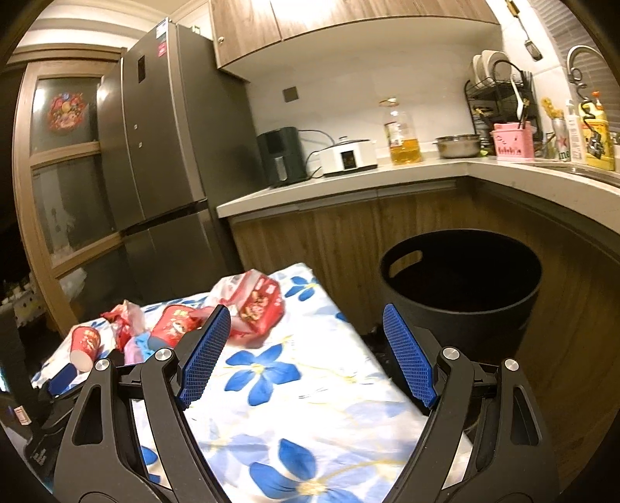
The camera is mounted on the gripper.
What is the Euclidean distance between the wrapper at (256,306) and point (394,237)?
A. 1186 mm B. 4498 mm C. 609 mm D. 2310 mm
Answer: C
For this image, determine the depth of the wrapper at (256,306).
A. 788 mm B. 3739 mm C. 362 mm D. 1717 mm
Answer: C
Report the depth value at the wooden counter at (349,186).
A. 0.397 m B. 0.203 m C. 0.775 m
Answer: C
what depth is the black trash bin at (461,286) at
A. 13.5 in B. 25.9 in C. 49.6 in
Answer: A
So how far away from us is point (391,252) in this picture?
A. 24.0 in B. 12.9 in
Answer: B
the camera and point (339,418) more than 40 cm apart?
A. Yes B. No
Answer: B
